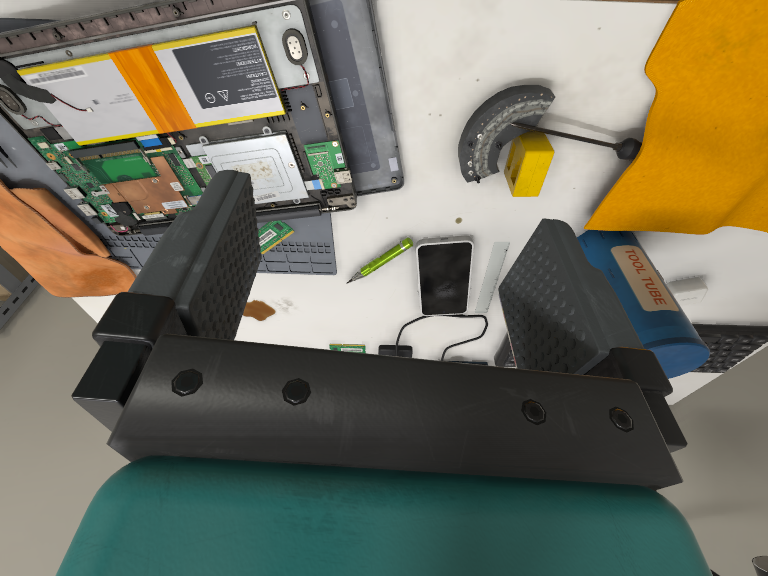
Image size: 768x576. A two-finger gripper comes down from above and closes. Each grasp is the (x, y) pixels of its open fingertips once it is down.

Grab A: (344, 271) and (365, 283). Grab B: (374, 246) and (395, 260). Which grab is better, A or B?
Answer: B

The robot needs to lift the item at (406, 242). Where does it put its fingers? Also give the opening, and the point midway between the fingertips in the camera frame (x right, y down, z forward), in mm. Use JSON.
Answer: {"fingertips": [[369, 250], [390, 263]], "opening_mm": 38, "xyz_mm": [-5, -42, 491]}

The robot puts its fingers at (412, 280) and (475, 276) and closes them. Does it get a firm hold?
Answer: Yes

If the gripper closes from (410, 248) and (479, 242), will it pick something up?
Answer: No

